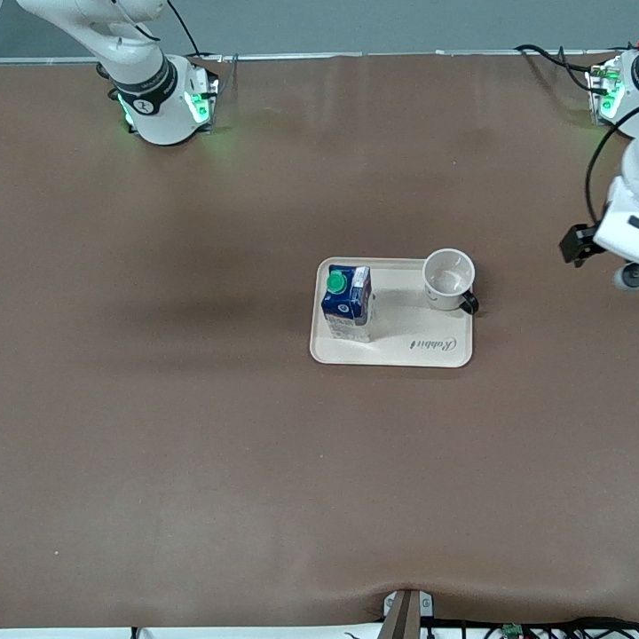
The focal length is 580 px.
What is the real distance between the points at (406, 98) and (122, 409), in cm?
87.2
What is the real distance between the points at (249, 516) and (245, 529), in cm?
2.1
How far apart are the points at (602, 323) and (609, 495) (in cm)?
31.5
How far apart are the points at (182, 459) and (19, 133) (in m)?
0.846
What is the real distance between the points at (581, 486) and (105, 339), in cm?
92.7
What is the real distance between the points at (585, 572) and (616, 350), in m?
0.397
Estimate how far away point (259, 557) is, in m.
0.985
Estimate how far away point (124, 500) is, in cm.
102.5
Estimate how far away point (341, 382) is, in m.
1.092
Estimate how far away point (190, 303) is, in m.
1.155
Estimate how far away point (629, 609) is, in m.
0.945
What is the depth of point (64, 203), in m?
1.239
